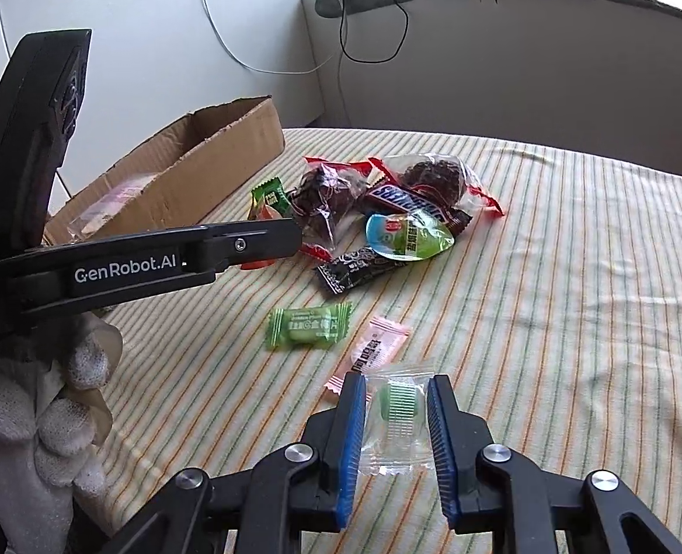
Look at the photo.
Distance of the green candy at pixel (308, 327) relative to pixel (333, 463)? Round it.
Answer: The distance is about 0.12m.
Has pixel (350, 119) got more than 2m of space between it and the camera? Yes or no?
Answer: no
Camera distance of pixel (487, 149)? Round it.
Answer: The camera is 0.30m from pixel (487, 149).
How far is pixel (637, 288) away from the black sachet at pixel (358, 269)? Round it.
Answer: Roughly 0.17m in a straight line.
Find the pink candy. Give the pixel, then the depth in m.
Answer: (379, 347), 0.17m
